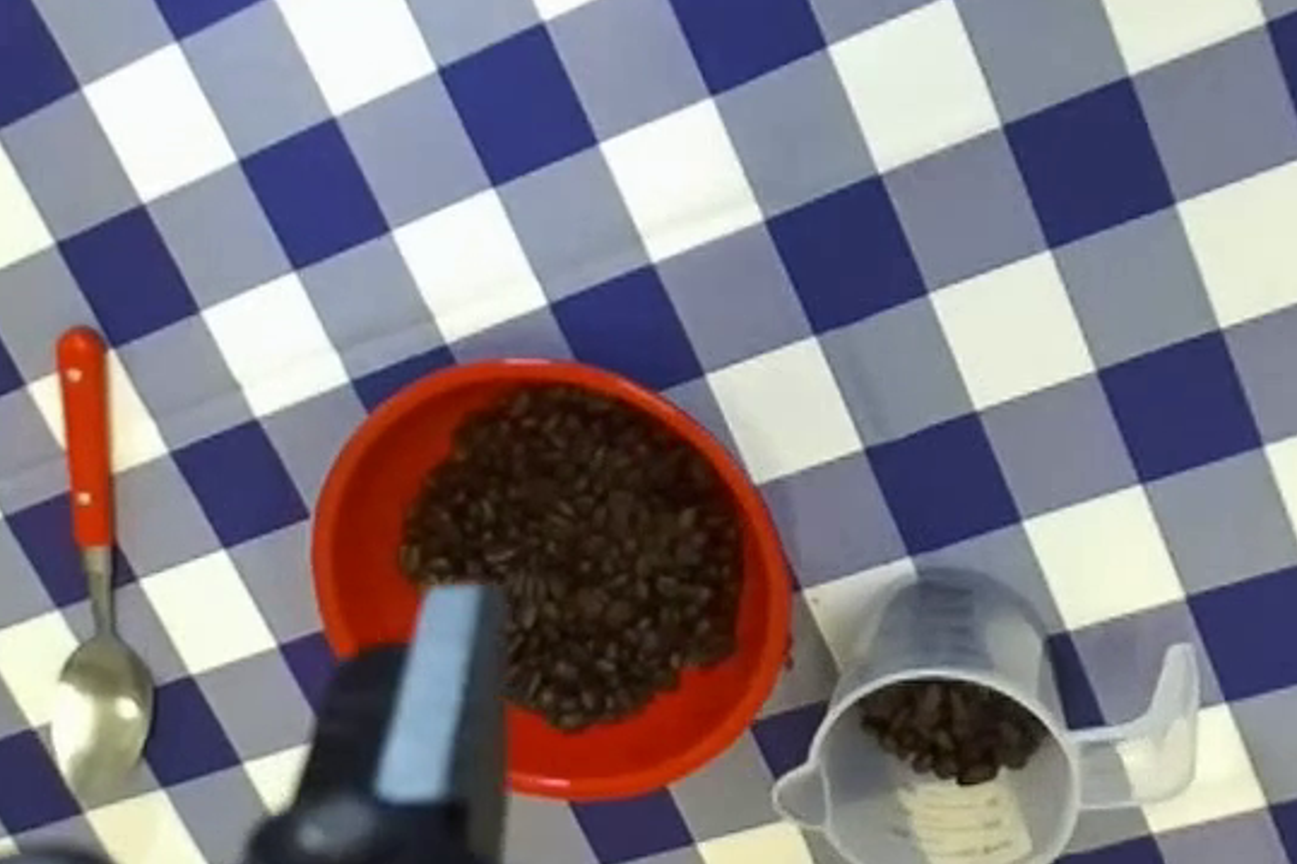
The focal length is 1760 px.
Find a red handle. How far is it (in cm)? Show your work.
Position in the image: (85, 386)
Edge pixels: (80, 328), (89, 547)
Apparent span = sqrt((89 - 80)^2 + (547 - 328)^2) = 219 px
Physical span: about 8.5 cm
Depth = focal length * physical span / apparent span = 1760 * 8.5 / 219 = 68.3 cm
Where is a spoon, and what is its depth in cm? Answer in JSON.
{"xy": [107, 687], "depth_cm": 69.2}
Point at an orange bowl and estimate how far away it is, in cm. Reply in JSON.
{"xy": [619, 759], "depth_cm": 61.0}
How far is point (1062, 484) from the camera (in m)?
0.586
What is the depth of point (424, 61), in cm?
57.7
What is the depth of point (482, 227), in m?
0.595
